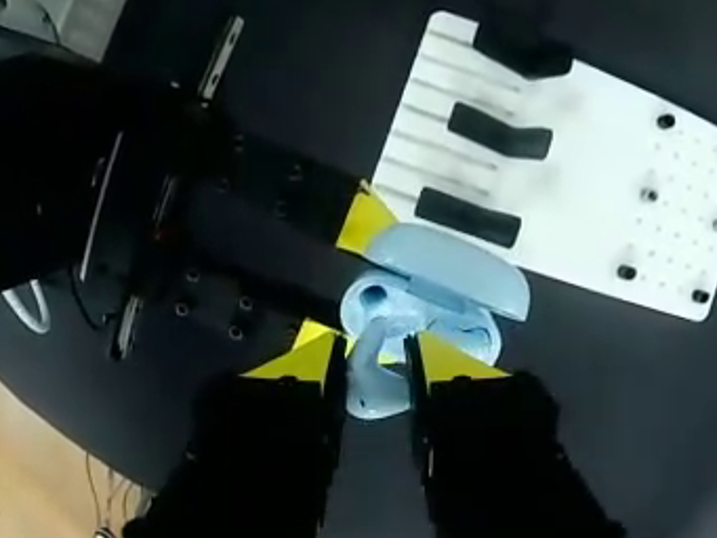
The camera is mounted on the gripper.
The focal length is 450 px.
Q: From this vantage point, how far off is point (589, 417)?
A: About 31.4 cm.
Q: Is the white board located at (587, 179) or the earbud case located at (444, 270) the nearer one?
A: The nearer one is the earbud case.
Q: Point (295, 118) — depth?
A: About 30.4 cm from the camera.
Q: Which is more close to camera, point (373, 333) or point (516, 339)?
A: Looks like point (373, 333).
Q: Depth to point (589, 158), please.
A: Close to 28.0 cm.
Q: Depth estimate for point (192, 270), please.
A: Around 14.2 cm.
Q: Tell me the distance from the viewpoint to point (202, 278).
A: Its depth is about 14.2 cm.
